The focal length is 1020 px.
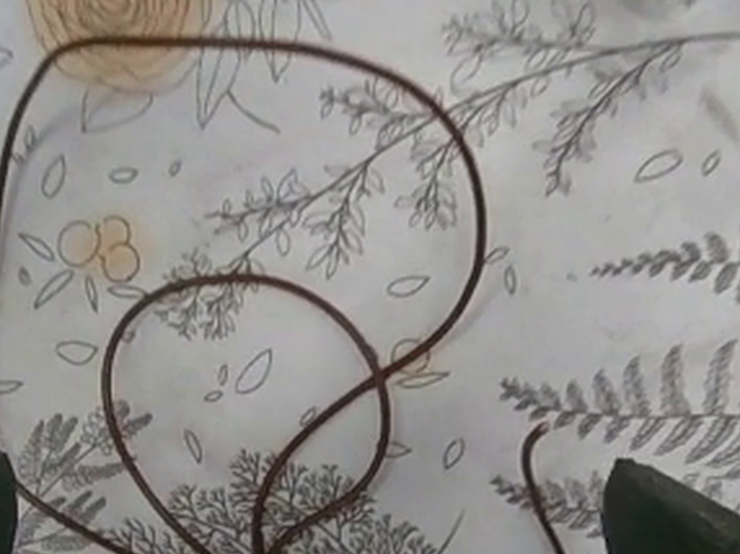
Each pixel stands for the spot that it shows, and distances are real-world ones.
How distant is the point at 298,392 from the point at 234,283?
0.084 ft

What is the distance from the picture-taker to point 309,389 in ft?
0.676

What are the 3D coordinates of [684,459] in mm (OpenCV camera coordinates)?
(61, 36, 198)

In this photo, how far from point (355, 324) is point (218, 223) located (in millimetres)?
34

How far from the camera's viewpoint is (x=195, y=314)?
0.681 feet

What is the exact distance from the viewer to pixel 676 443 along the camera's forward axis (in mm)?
198

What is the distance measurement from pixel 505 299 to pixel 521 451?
31 mm

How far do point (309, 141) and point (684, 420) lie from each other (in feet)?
0.297

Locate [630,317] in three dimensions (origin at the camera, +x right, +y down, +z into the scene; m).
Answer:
(0.049, 0.008, 0.196)

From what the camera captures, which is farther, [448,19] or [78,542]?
[78,542]

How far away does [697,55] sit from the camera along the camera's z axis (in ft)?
0.624

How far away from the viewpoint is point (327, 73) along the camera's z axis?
199 millimetres

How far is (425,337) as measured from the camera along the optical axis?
0.662 feet

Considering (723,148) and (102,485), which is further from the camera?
(102,485)

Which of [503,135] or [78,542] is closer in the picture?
[503,135]

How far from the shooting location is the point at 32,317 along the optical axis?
21.2 centimetres

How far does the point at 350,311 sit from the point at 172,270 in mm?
38

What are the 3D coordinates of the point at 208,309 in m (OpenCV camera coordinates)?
(-0.033, 0.007, 0.207)

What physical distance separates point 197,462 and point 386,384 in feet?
0.144

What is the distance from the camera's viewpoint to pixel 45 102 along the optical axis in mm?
207

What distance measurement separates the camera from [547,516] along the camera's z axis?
20.2 cm
